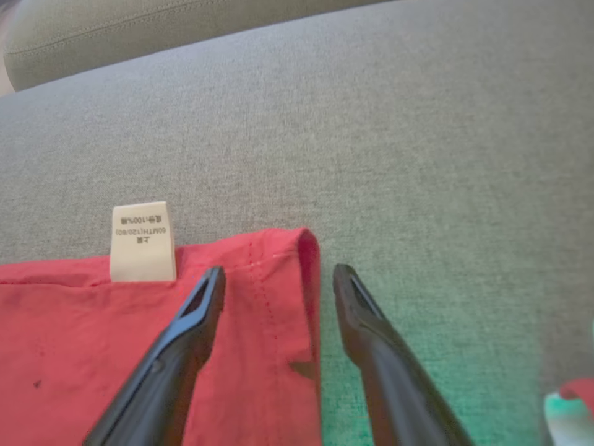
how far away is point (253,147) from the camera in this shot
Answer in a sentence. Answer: As far as I can tell, point (253,147) is 6.2 inches from the camera.
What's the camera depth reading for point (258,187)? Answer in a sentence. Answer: The distance between the lens and point (258,187) is 5.7 inches.
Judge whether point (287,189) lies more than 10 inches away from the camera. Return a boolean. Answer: false
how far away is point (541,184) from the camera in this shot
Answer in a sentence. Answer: As far as I can tell, point (541,184) is 4.9 inches from the camera.
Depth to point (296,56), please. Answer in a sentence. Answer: Point (296,56) is at a depth of 7.6 inches.
